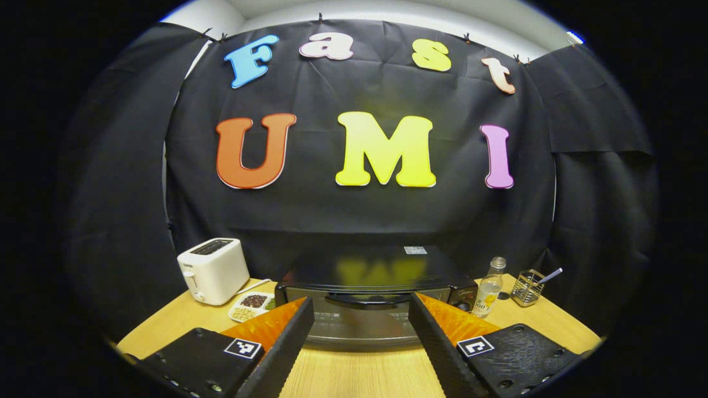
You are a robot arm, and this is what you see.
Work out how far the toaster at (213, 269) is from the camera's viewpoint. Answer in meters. Its depth is about 0.387 meters.
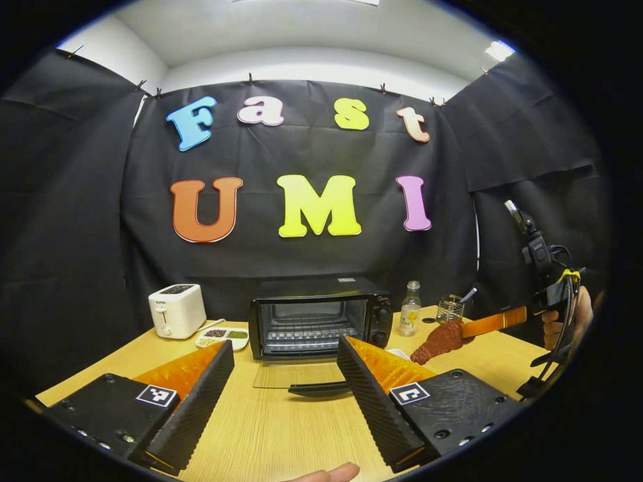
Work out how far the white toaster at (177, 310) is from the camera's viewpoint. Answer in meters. Its depth is about 0.498 meters.
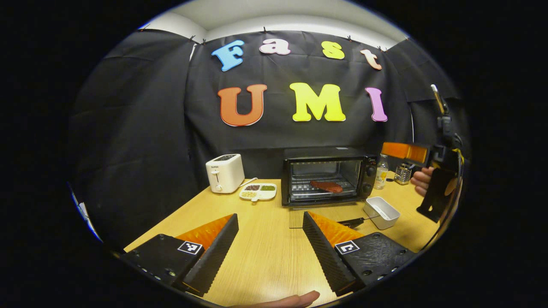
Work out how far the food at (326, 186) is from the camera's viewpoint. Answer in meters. Its depth is about 0.466 meters.
